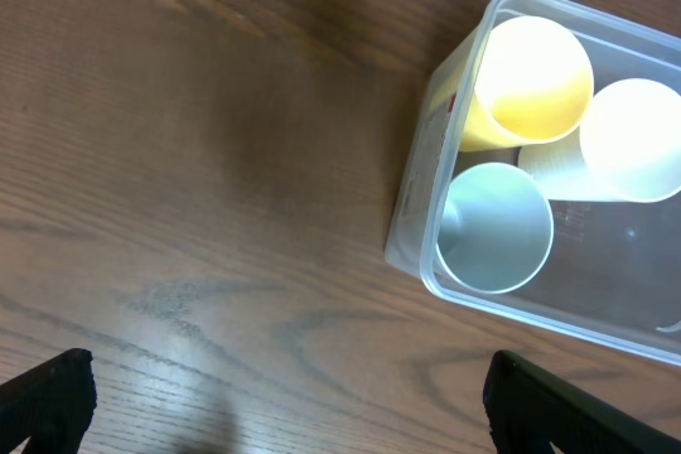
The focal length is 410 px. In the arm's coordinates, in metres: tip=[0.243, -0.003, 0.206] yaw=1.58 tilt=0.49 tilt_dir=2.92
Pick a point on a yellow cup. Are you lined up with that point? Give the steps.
Yellow cup: at (535, 87)
Going straight down, the gripper lands at: (247, 278)
Gap right in the image: about 0.184 m
Gap up in the image: about 0.132 m
Image right, in the arm's axes = (cos(yaw), sin(yaw)) = (cos(1.58), sin(1.58)) = (-0.009, 1.000)
Image up, in the arm's axes = (-sin(yaw), cos(yaw)) = (-1.000, -0.009)
Move = gap right * image right + gap up * image up = 0.184 * (-0.009, 1.000) + 0.132 * (-1.000, -0.009) = (-0.134, 0.183) m
Goal = tip + move = (0.243, -0.003) + (-0.134, 0.183) = (0.109, 0.180) m
Distance to move = sqrt((-0.134)^2 + 0.183^2) = 0.227 m
Lined up (within 0.02 m)? 0.227 >= 0.02, so no
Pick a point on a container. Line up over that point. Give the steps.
Container: at (604, 294)
Going straight down, the gripper lands at: (247, 278)
Gap right in the image: about 0.299 m
Gap up in the image: about -0.013 m
Image right, in the arm's axes = (cos(yaw), sin(yaw)) = (cos(1.58), sin(1.58)) = (-0.009, 1.000)
Image up, in the arm's axes = (-sin(yaw), cos(yaw)) = (-1.000, -0.009)
Move = gap right * image right + gap up * image up = 0.299 * (-0.009, 1.000) + (-0.013) * (-1.000, -0.009) = (0.010, 0.299) m
Goal = tip + move = (0.243, -0.003) + (0.010, 0.299) = (0.253, 0.296) m
Distance to move = sqrt(0.010^2 + 0.299^2) = 0.299 m
Lined up to begin with (within 0.02 m)? 0.299 >= 0.02, so no
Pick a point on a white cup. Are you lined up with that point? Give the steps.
White cup: at (616, 163)
Going straight down, the gripper lands at: (247, 278)
Gap right in the image: about 0.222 m
Gap up in the image: about 0.080 m
Image right, in the arm's axes = (cos(yaw), sin(yaw)) = (cos(1.58), sin(1.58)) = (-0.009, 1.000)
Image up, in the arm's axes = (-sin(yaw), cos(yaw)) = (-1.000, -0.009)
Move = gap right * image right + gap up * image up = 0.222 * (-0.009, 1.000) + 0.080 * (-1.000, -0.009) = (-0.082, 0.221) m
Goal = tip + move = (0.243, -0.003) + (-0.082, 0.221) = (0.161, 0.218) m
Distance to move = sqrt((-0.082)^2 + 0.221^2) = 0.236 m
Lined up (within 0.02 m)? 0.236 >= 0.02, so no
